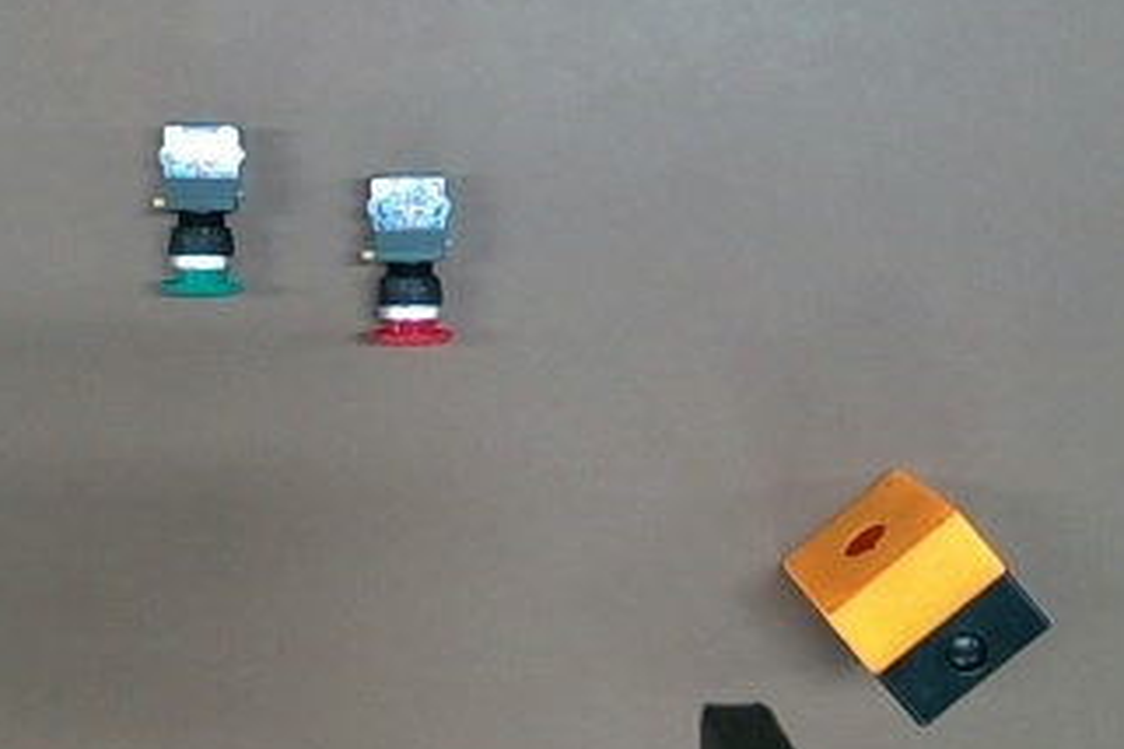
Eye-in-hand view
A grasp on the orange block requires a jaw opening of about 0.071 m.
